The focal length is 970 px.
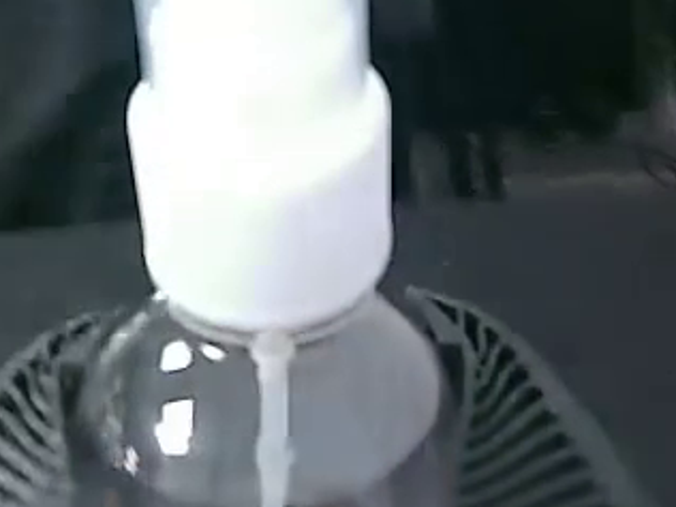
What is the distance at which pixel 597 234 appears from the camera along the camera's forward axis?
370mm

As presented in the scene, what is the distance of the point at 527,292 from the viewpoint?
1.172 ft

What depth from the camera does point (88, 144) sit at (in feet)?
2.019

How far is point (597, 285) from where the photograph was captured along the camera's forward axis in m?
0.350

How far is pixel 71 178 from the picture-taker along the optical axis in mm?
626

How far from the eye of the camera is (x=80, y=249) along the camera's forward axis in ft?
1.424

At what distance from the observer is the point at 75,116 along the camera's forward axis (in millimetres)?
600

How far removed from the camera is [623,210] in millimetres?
379
